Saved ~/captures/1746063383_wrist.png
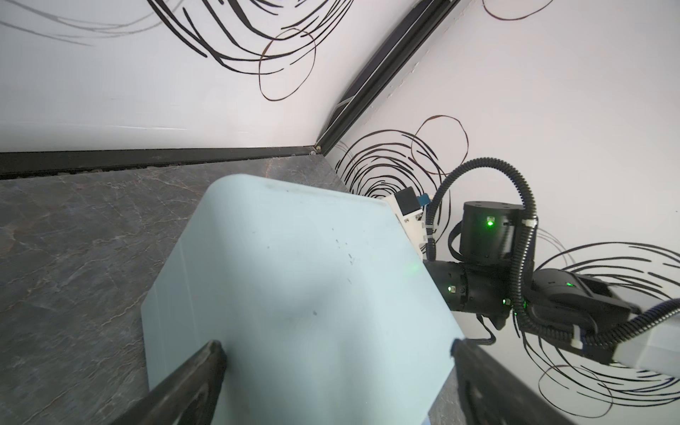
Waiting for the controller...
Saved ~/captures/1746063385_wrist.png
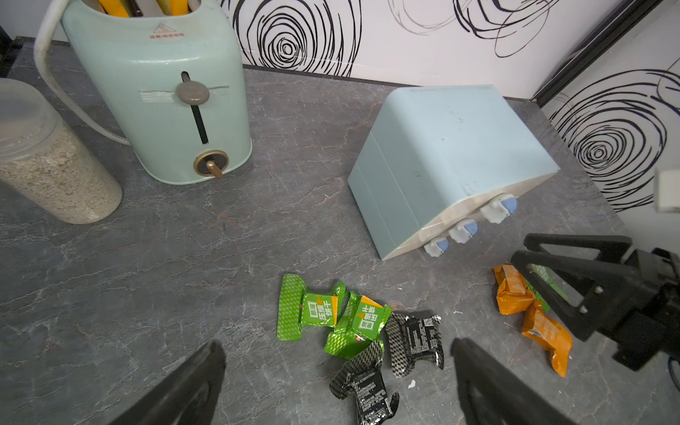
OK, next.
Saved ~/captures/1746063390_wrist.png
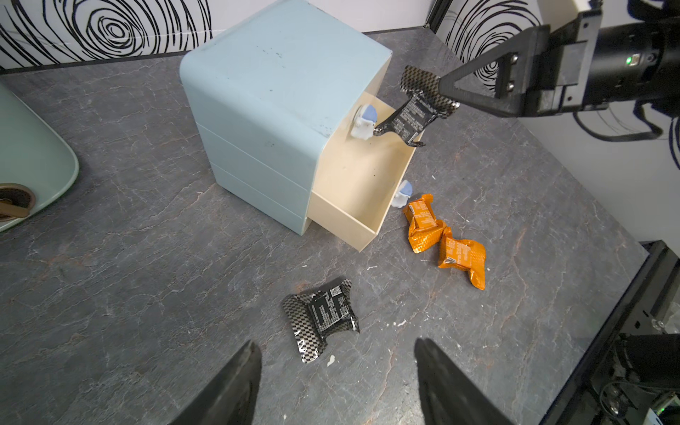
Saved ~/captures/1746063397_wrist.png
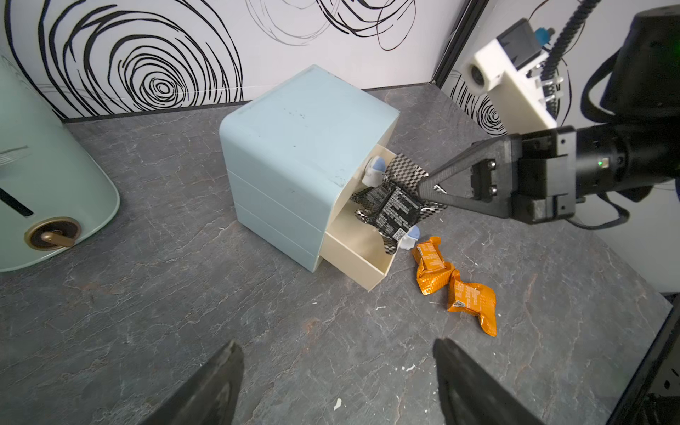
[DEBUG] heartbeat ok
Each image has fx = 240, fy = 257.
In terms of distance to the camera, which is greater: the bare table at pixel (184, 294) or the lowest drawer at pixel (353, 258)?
The bare table, it's more distant.
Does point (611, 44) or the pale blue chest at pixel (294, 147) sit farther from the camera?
It's point (611, 44).
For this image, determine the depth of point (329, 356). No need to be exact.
Approximately 28 cm.
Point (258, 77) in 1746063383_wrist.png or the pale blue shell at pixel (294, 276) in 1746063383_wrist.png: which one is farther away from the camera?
Looks like point (258, 77) in 1746063383_wrist.png.
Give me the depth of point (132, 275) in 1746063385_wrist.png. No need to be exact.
Approximately 26 cm.
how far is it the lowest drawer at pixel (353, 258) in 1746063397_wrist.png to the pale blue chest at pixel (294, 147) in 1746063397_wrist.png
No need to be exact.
About 12 cm.
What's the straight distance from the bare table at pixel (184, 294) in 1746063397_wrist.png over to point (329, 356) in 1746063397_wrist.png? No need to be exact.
Straight line: 19 cm.
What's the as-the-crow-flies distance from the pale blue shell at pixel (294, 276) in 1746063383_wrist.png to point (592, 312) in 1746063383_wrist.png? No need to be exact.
About 29 cm apart.
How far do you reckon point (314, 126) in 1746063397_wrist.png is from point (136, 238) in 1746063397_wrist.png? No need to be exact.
I'd say 27 cm.
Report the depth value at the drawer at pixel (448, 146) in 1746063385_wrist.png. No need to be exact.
I'd estimate 23 cm.
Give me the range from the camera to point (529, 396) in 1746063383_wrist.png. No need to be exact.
Roughly 6 cm from the viewpoint.
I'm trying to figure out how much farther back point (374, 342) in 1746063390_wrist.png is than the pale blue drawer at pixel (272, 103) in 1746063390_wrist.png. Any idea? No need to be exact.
About 10 cm.
